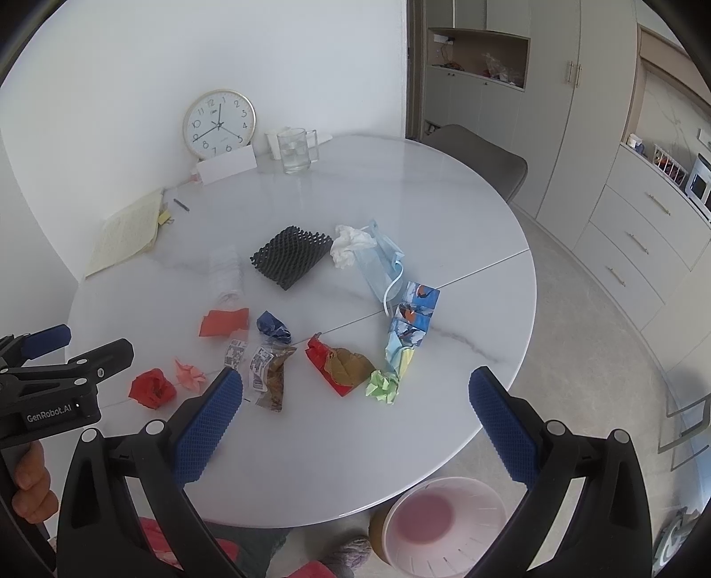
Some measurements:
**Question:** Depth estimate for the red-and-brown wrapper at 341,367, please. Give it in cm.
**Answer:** 33.1 cm

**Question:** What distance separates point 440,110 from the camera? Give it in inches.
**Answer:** 85.4 in

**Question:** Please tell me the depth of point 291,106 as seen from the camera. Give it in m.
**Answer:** 0.782 m

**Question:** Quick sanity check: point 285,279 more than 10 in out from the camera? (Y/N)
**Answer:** Y

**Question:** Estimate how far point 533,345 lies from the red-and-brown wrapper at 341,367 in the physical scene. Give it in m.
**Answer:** 1.231 m

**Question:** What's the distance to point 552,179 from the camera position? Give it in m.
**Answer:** 1.434 m

